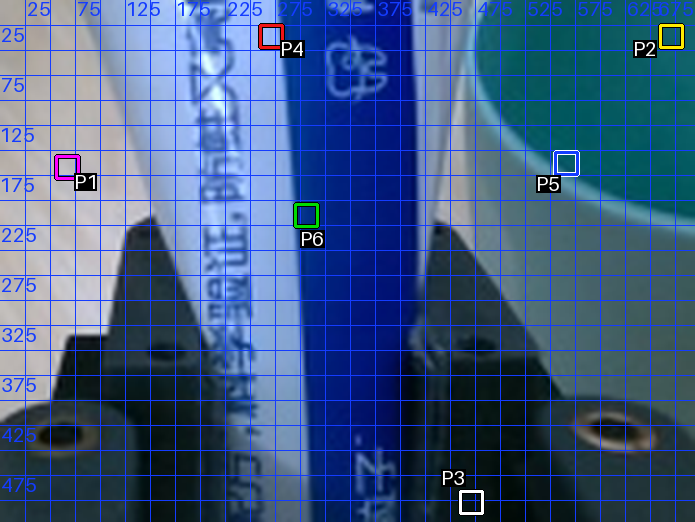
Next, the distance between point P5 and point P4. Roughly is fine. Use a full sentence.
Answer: The direct distance between point P5 and point P4 works out to 178 millimeters.
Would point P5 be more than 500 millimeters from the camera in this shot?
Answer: no
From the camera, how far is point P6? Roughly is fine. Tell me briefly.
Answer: The camera is separated from point P6 by 80 millimeters.
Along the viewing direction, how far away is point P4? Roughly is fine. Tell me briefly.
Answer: Point P4 sits 77 millimeters from the camera.
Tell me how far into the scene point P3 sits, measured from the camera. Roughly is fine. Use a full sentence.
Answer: In camera coordinates, point P3 has a depth of 83 millimeters.
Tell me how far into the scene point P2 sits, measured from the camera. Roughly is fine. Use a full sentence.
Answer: The camera's distance to point P2 comes out to 224 millimeters.
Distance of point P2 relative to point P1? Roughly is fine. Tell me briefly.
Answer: From point P1 to point P2 it is 192 millimeters.
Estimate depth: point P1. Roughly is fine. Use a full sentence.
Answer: Relative to the camera, point P1 sits at a depth of 314 millimeters.
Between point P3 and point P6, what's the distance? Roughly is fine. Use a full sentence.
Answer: The distance of point P3 from point P6 is about 28 millimeters.
